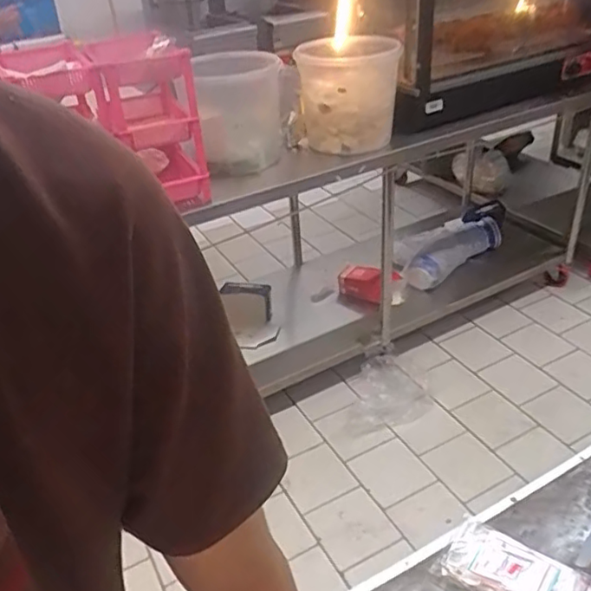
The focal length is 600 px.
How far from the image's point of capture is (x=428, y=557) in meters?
0.69

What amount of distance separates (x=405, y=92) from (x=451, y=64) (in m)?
0.17

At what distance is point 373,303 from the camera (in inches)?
83.82

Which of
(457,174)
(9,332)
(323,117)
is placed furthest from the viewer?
(457,174)

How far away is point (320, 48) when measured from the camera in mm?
1731

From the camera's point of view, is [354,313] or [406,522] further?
[354,313]

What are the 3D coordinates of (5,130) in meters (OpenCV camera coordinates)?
(-0.102, -0.058, 0.213)

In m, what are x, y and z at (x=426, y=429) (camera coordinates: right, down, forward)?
(0.416, 0.424, 1.914)

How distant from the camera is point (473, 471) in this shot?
1.72 meters

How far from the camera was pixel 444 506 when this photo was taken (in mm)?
1653

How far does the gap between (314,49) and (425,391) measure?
113.4cm

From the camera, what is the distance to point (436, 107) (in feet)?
5.71

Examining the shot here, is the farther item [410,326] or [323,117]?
[410,326]

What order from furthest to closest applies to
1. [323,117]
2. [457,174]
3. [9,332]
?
1. [457,174]
2. [323,117]
3. [9,332]

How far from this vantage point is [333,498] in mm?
1754

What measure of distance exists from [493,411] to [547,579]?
1258 mm

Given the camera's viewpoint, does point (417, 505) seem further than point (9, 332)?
Yes

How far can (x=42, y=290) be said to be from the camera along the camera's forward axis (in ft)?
0.73

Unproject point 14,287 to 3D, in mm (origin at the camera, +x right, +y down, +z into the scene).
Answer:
(-100, -3, 215)

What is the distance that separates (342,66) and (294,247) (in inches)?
34.07

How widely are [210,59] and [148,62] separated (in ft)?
1.01

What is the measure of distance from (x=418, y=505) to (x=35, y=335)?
1608 mm

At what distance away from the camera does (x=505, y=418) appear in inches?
72.22
